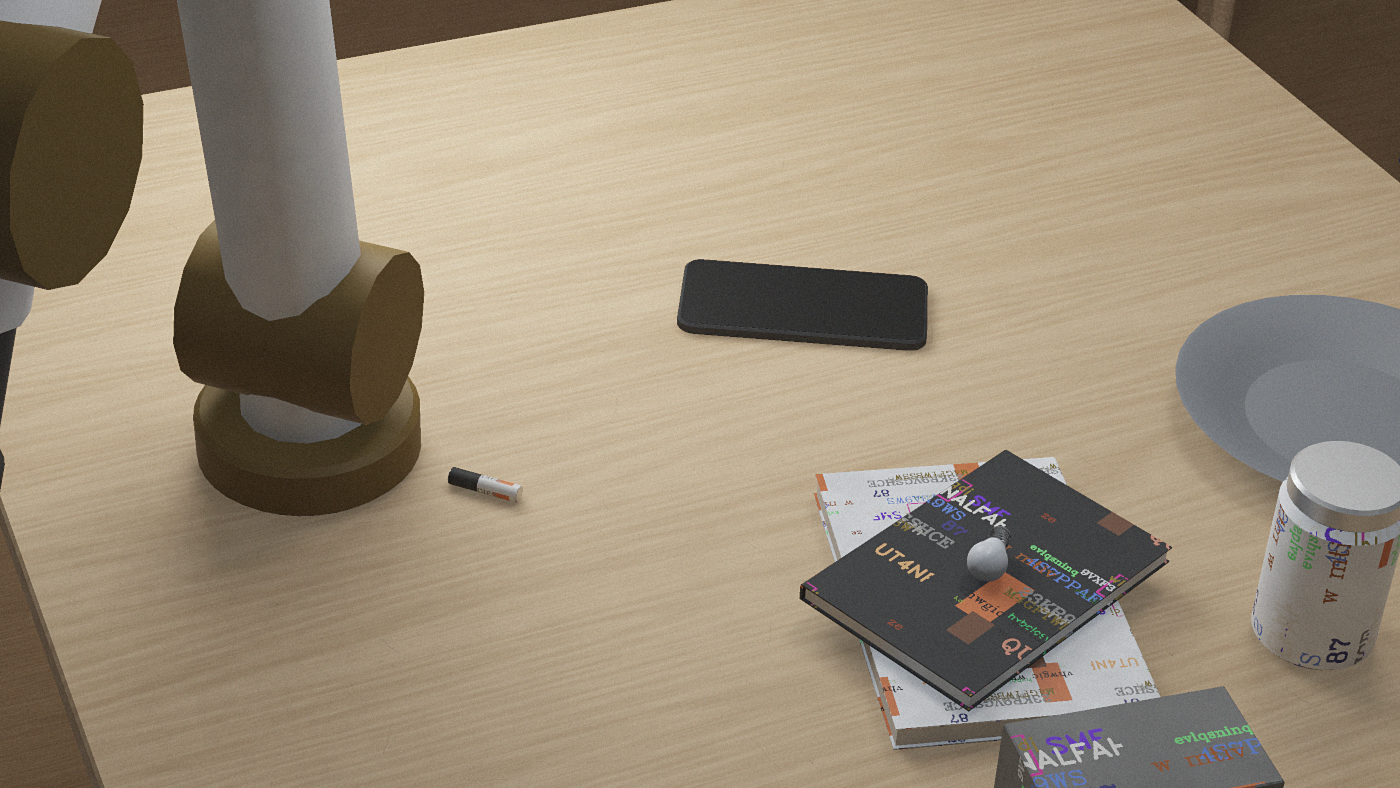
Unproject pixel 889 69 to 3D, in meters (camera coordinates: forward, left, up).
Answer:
(1.903, -0.143, 0.244)

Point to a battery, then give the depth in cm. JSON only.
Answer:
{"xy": [485, 484], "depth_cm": 147.4}

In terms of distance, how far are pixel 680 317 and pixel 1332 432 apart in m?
0.413

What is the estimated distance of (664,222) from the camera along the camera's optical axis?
1.722 meters

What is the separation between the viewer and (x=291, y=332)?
1.398 meters

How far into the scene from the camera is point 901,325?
162.1 centimetres

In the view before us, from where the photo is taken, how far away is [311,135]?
4.343 feet

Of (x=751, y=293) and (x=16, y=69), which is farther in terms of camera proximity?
(x=751, y=293)

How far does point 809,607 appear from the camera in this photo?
1.412 metres

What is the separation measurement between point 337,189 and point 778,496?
32.2 cm

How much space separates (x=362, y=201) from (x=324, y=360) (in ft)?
1.150

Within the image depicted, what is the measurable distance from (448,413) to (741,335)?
0.200m

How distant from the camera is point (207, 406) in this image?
1.480 meters

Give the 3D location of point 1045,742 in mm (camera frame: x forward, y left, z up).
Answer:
(1231, -168, -170)

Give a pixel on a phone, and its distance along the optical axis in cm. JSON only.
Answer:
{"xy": [803, 304], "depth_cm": 163.5}

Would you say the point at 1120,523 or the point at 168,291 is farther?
the point at 168,291

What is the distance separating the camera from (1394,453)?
5.051 ft

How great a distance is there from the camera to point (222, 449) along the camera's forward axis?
1.450 m

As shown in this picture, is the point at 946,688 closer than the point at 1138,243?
Yes
